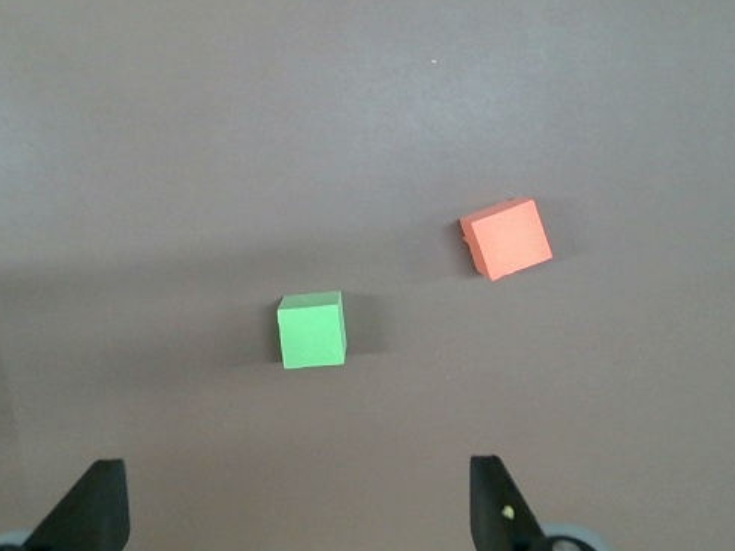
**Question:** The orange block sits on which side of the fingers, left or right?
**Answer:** right

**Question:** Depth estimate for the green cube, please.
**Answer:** 55.9 cm

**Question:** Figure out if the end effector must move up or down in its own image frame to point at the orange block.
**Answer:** up

